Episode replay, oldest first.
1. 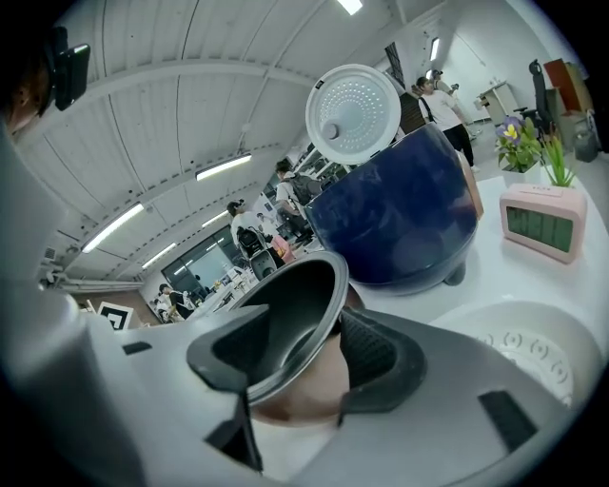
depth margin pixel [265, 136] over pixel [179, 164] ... 1.0 m
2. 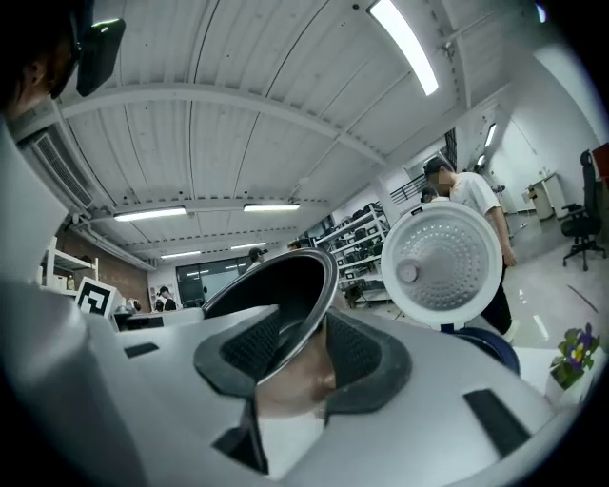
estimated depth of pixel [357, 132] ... 1.9 m
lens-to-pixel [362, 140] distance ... 2.1 m
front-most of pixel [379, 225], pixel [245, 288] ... pixel [245, 288]
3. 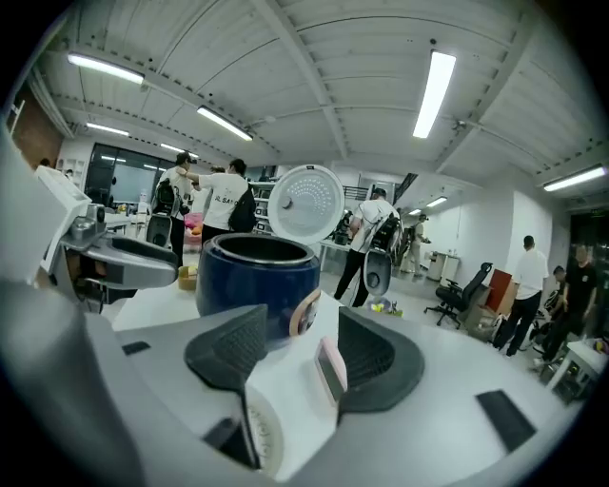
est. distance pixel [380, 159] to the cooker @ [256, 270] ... 3.5 m
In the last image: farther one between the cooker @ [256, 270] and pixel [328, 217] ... pixel [328, 217]
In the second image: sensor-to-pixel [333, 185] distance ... 3.3 m
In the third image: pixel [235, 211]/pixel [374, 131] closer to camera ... pixel [235, 211]
